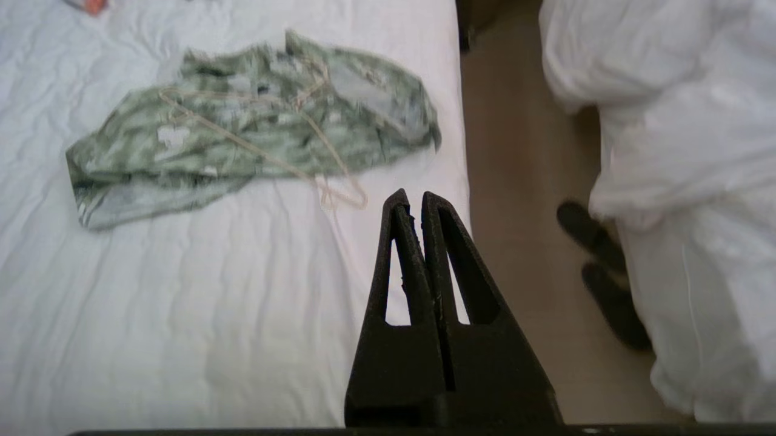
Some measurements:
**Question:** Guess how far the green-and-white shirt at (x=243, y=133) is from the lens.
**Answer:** roughly 25.4in

